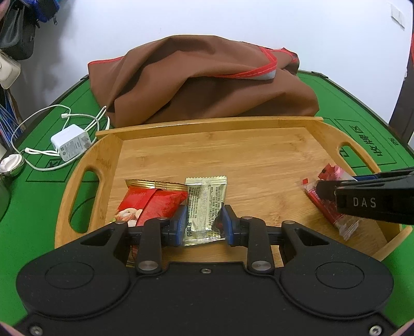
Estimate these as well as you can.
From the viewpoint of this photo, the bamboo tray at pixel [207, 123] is twenty-seven centimetres away.
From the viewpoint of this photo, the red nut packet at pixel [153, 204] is fifteen centimetres away.
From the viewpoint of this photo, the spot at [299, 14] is fifty-two centimetres away.
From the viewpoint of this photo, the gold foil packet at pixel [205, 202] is sixteen centimetres away.
